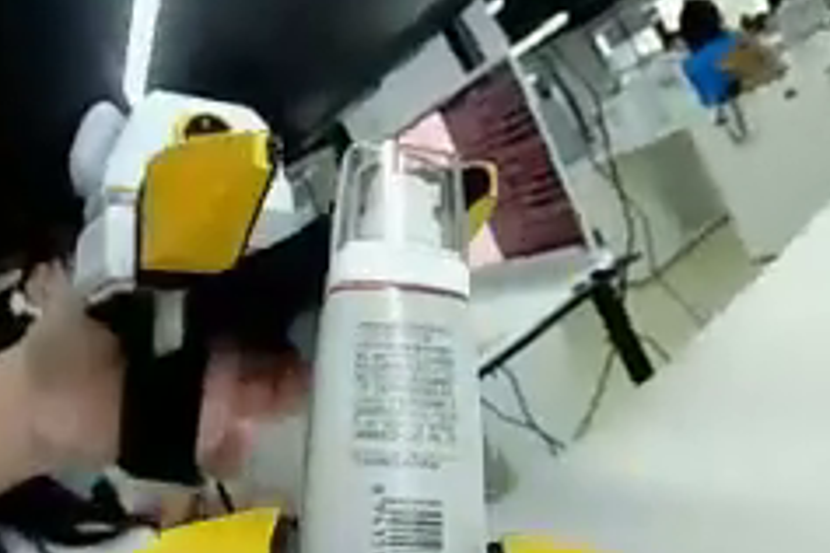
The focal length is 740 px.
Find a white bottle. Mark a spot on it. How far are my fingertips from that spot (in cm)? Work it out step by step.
Where the fingertips would meet: pixel (463, 492), depth ~ 12.8 cm
White bottle: pixel (390, 488), depth ~ 10.3 cm
Forward = object depth - fingertip depth = 10.3 - 12.8 = -2.5 cm
Right of the fingertips ~ -1.3 cm
Down from the fingertips ~ -1.1 cm
Distance = sqrt(forward**2 + right**2 + down**2) = sqrt((-2.5)**2 + (-1.3)**2 + (-1.1)**2) = 3.0 cm
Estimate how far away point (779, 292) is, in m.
0.757
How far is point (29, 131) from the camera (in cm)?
427.1
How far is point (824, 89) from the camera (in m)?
2.417
